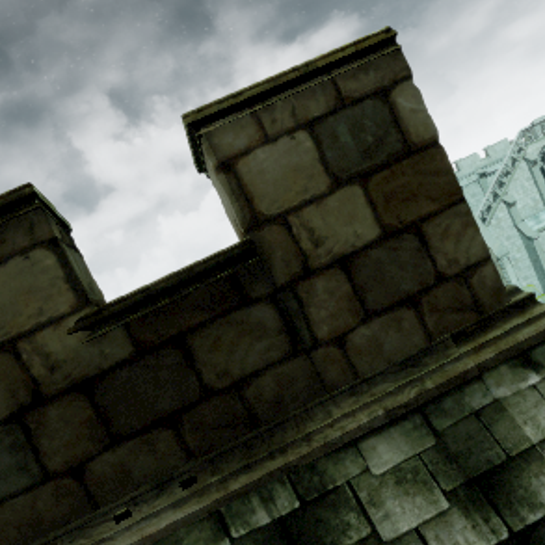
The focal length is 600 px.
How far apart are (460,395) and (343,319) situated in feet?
2.76

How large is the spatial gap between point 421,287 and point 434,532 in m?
1.49

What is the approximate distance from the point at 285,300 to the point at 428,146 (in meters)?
1.33

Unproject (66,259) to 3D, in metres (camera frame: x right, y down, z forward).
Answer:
(-1.19, -0.06, 3.59)

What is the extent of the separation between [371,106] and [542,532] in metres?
2.64

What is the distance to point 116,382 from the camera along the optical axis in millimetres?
3512

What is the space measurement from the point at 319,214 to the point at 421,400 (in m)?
1.29

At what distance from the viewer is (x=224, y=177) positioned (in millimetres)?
3674

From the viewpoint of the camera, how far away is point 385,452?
3274 mm

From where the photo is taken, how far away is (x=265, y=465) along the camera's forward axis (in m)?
3.37

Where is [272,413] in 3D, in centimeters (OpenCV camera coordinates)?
(1, 87, 357)

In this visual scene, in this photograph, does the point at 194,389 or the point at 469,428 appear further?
the point at 194,389

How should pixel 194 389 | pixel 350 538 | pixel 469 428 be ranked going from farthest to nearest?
pixel 194 389 > pixel 469 428 > pixel 350 538

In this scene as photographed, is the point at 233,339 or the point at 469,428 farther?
the point at 233,339

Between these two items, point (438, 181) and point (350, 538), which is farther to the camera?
point (438, 181)

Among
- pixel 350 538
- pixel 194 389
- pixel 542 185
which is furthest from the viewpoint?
pixel 542 185

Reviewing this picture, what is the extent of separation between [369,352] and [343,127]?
1383 millimetres

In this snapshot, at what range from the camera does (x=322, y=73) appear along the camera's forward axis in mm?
3807

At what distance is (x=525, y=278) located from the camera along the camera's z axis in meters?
48.6

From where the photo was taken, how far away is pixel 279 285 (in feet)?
12.0

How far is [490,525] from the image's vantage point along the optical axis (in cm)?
292

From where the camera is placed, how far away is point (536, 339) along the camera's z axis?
11.6 ft

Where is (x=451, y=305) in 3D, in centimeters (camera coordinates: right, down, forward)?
(114, 22, 372)
